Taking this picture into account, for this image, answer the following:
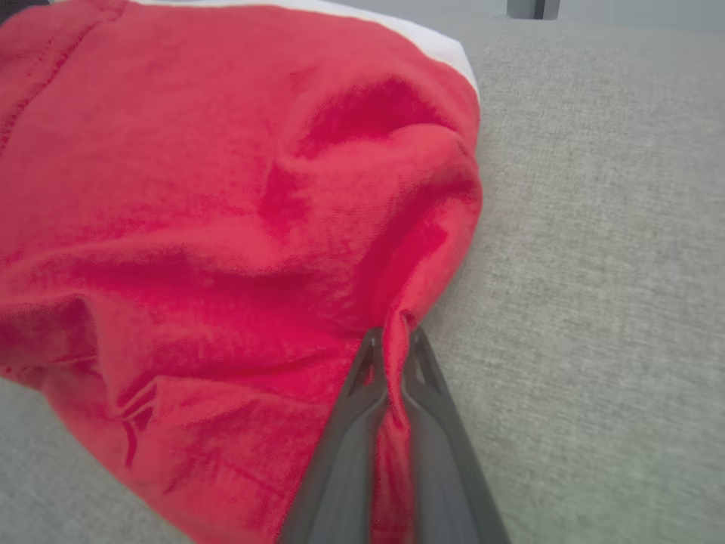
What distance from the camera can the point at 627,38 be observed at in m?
0.20

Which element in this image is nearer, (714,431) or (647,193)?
(714,431)

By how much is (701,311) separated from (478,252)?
63 mm

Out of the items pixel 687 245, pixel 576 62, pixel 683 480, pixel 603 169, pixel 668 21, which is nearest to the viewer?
pixel 683 480

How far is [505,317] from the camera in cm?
10.4

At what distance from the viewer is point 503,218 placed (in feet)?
0.42

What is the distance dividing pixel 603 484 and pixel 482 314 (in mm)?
50

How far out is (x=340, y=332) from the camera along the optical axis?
0.10 metres

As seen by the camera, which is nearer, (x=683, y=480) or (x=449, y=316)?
(x=683, y=480)

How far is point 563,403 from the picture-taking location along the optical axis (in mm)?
87

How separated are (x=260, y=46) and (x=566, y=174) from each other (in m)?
0.12

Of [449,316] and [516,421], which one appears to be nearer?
[516,421]

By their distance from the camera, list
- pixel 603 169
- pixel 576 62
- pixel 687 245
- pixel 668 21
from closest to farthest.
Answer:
pixel 687 245 < pixel 603 169 < pixel 576 62 < pixel 668 21

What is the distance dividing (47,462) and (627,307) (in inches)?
7.16

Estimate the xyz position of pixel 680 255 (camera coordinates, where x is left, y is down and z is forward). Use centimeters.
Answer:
(-9.5, -0.5, 10.4)

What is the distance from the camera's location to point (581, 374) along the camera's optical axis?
0.295ft

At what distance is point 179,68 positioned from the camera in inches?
5.02

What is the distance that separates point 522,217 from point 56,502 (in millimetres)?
171

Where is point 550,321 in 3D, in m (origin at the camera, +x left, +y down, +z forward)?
(-0.053, 0.014, 0.100)

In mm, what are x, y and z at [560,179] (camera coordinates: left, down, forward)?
(-72, -34, 133)

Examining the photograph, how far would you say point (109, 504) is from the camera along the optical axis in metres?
0.10

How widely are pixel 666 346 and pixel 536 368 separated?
3.4 cm

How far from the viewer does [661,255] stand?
4.14 inches
